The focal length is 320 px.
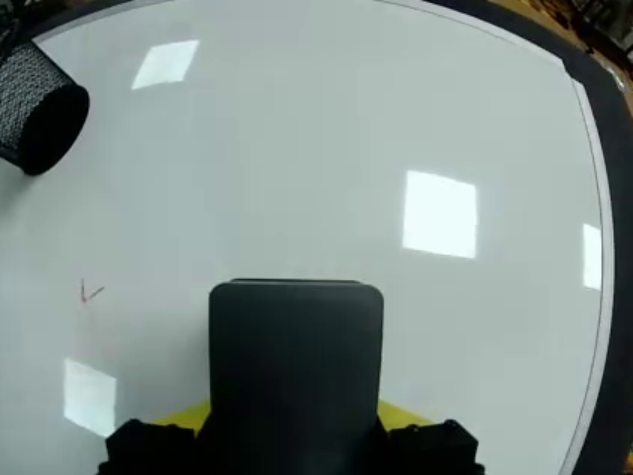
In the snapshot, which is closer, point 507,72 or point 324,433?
point 324,433

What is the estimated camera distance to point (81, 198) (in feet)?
0.54

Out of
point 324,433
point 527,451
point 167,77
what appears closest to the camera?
point 324,433

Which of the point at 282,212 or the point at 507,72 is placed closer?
the point at 282,212

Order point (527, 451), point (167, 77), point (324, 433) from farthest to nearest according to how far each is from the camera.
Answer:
1. point (167, 77)
2. point (527, 451)
3. point (324, 433)

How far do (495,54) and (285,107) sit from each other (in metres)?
0.18

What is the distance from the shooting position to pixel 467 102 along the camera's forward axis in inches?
7.09

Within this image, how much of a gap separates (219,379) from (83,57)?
30.1cm

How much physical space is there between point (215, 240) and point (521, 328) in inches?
7.05

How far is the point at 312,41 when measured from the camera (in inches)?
7.41

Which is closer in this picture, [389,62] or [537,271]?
[537,271]

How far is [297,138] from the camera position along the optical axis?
0.17 metres

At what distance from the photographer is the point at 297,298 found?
84 millimetres

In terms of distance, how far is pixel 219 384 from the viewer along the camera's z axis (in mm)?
78

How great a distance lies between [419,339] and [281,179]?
10.9 centimetres

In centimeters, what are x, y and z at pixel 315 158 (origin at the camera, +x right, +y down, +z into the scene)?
(0.0, -4.3, 16.8)

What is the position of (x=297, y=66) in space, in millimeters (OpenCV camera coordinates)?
(-9, -111, 183)

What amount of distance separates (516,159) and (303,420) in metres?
0.20

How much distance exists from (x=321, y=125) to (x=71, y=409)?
0.24m

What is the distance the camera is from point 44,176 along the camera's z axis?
6.63 inches

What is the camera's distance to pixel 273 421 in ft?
0.25

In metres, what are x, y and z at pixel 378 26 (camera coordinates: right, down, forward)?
(0.049, -0.159, 0.194)

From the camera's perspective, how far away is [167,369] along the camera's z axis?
14.3 centimetres
